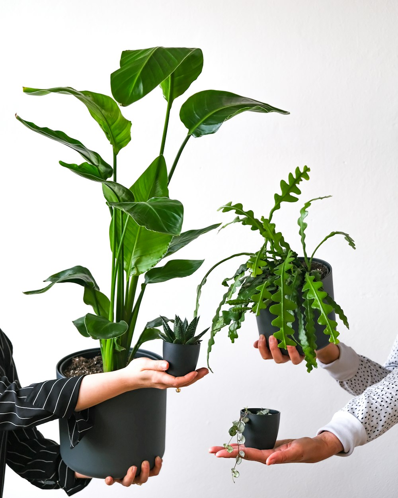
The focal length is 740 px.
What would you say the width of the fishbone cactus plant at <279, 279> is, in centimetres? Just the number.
22.1
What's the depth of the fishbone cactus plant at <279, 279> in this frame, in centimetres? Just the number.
102.7
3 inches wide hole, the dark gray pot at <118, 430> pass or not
No.
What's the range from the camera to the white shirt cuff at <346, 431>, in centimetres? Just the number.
103.4
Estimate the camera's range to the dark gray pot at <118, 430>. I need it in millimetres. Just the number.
1015
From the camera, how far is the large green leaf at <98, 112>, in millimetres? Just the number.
1008
